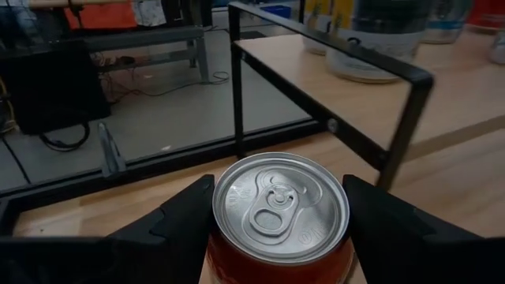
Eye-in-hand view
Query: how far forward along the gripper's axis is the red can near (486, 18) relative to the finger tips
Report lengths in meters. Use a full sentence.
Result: The fingertips would come level with the red can near (486, 18) after a forward move of 0.195 m.
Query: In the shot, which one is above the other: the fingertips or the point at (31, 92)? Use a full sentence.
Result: In the shot, the point at (31, 92) is above the fingertips.
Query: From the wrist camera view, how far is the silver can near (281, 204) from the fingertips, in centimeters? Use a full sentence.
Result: From the end effector fingertips to the silver can near (281, 204) it is 1.4 cm.
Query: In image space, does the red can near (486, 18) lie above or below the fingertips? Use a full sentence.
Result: In the frame, the red can near (486, 18) is above the fingertips.
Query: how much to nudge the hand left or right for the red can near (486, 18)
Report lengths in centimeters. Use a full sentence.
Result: The left/right gap between the gripper fingers and the red can near (486, 18) measures 22.9 cm to the right.
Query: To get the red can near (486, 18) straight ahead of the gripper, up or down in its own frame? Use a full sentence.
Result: In the tool frame, the vertical direction toward the red can near (486, 18) is up.
